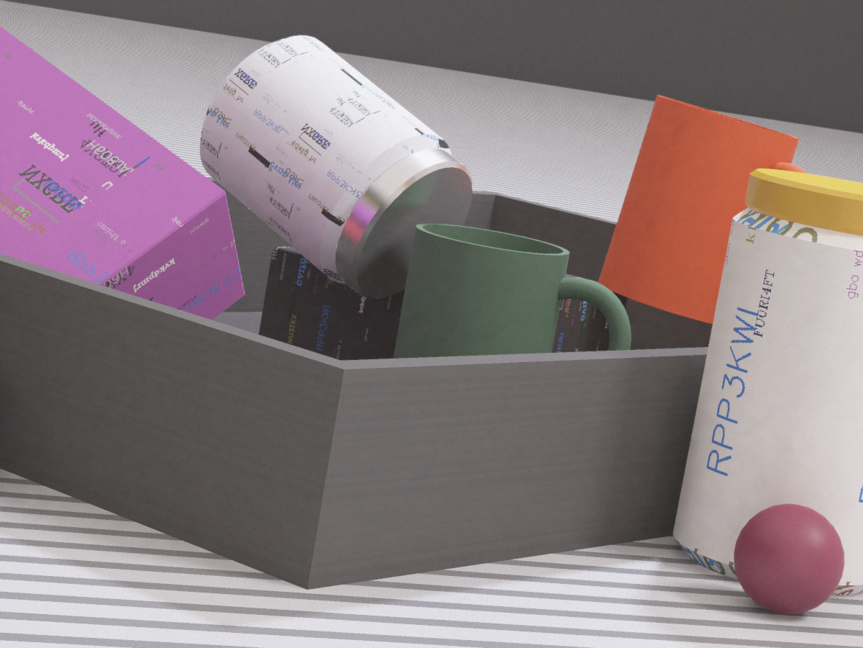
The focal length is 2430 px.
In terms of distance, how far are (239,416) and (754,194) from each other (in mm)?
227

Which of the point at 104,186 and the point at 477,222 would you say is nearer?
the point at 104,186

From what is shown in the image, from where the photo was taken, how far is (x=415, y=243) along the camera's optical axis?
3.668 feet

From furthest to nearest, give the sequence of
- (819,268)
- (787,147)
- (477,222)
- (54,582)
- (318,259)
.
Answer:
(477,222), (787,147), (318,259), (819,268), (54,582)

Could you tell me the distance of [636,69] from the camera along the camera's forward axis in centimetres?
485.8

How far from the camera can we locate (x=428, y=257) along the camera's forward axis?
110.5cm

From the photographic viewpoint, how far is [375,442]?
813 millimetres

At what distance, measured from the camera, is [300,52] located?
3.851 feet

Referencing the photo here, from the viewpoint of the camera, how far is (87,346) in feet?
2.843

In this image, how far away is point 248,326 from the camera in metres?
1.289

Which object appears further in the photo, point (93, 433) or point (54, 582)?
point (93, 433)

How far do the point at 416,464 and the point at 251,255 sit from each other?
510mm

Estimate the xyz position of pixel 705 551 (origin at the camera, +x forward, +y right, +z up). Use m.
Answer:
(0.924, 0.105, -0.087)

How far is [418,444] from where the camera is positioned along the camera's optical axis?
83.2 centimetres

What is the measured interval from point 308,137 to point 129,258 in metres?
0.221

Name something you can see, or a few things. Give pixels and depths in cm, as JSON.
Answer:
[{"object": "jar", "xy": [331, 163], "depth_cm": 113.5}]

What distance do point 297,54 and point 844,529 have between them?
15.73 inches

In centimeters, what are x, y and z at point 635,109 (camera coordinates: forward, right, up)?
(443.4, 37.3, 39.3)
